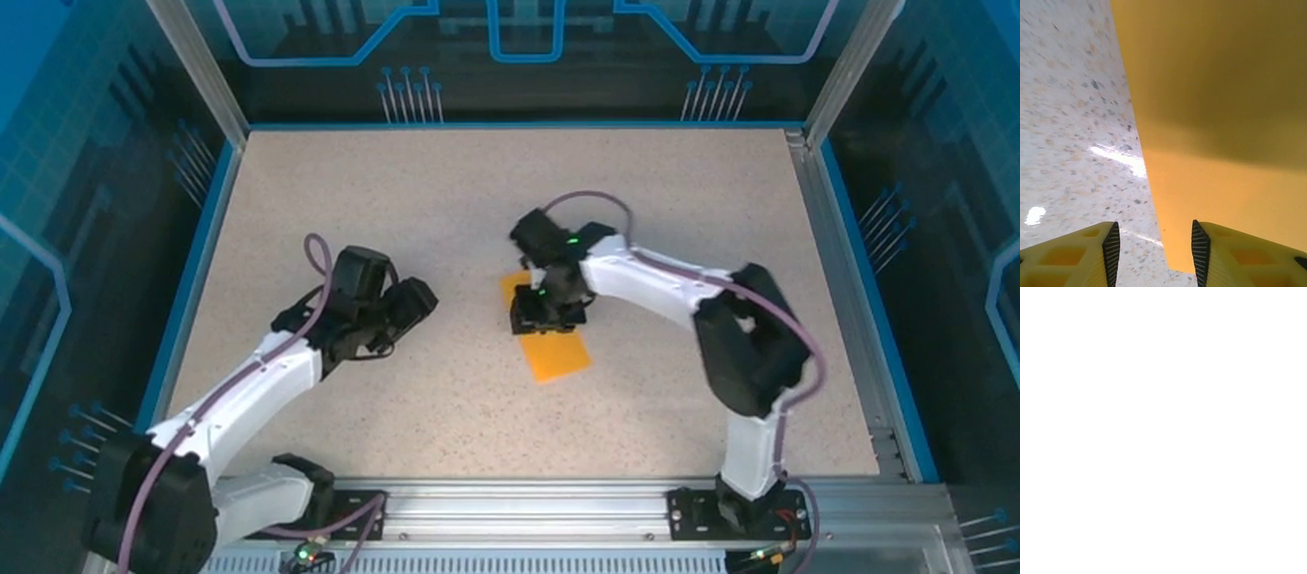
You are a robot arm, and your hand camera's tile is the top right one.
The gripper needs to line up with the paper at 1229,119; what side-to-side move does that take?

Right 3.6 centimetres.

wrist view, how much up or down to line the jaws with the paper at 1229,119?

Up 3.4 centimetres.

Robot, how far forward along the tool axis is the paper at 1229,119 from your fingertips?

Around 3.9 centimetres.

